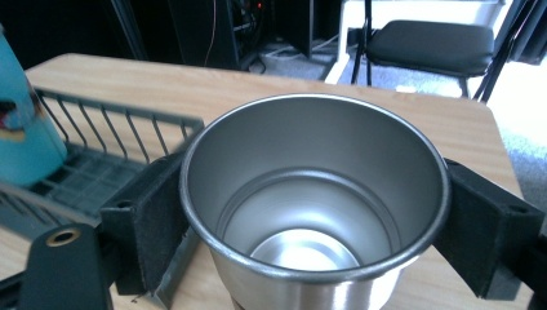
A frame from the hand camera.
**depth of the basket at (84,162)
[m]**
0.269 m

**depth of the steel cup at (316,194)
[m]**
0.133 m

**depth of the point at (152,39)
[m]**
1.526 m

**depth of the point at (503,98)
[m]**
1.500 m

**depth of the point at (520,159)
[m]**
1.158 m

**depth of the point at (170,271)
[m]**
0.200 m

